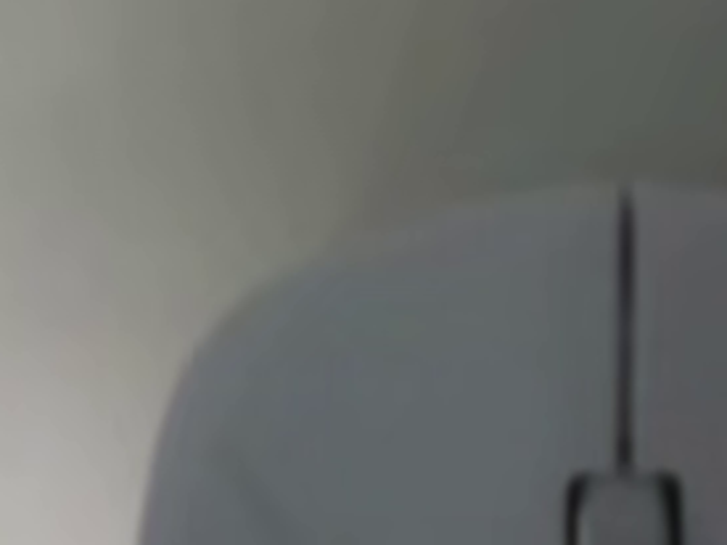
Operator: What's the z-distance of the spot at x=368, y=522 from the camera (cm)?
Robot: 8.9
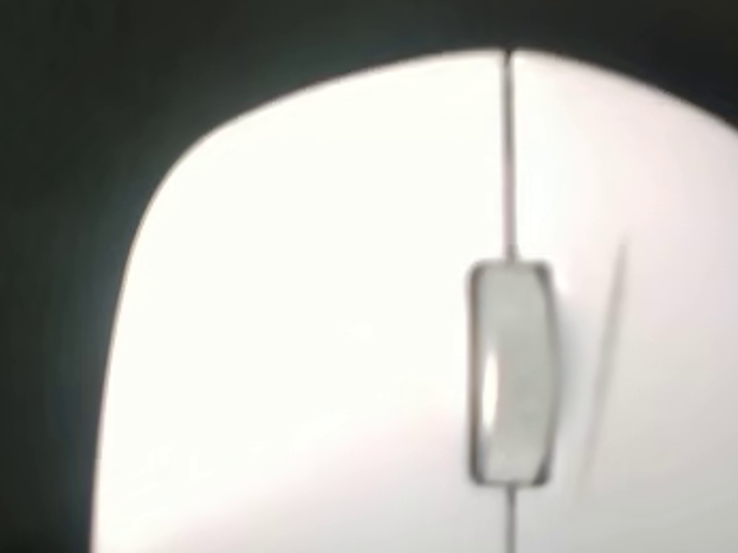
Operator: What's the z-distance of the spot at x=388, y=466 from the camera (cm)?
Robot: 9.0
